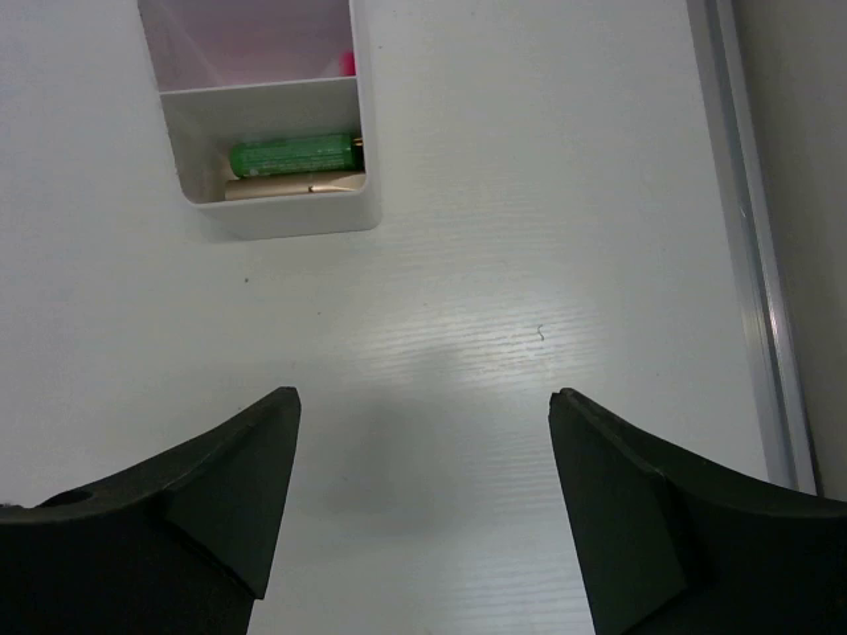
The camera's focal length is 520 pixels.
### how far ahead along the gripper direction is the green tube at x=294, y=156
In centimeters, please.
17.4 cm

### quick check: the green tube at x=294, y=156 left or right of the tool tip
Left

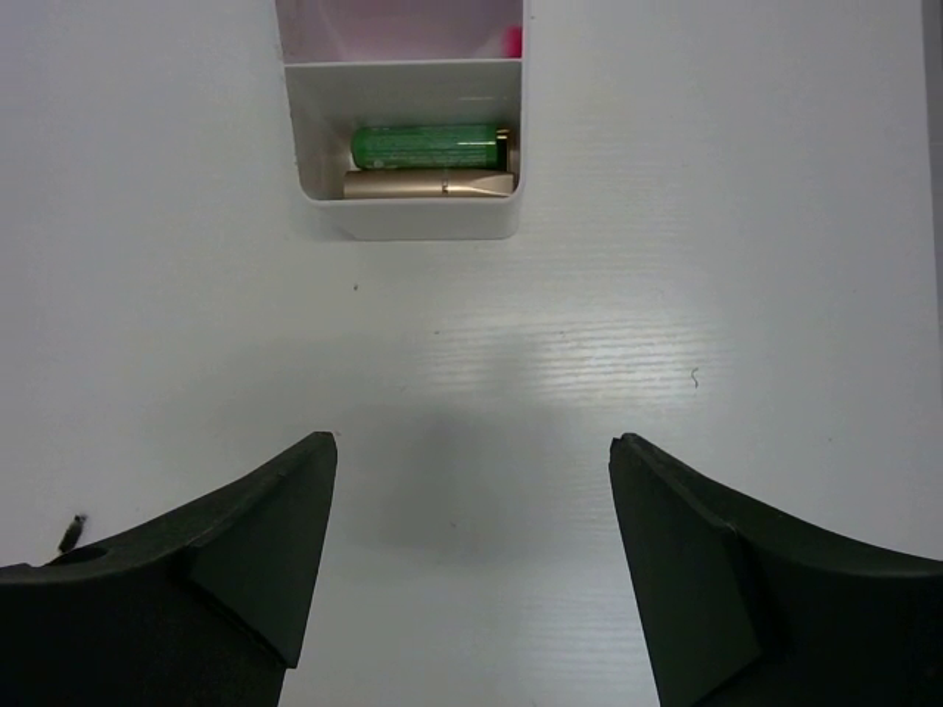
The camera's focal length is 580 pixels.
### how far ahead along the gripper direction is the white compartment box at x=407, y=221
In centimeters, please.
14.4 cm

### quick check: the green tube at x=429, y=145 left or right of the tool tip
Left

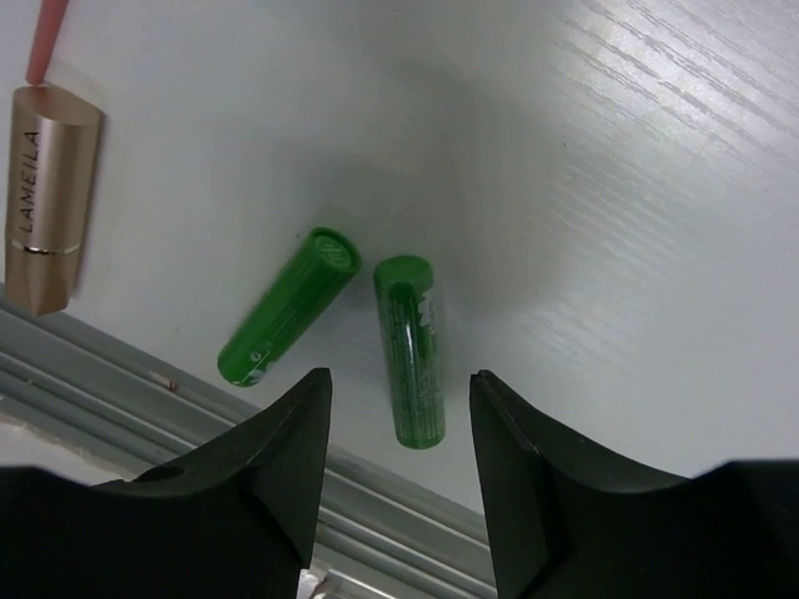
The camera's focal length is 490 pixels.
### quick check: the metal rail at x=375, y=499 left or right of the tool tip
Left

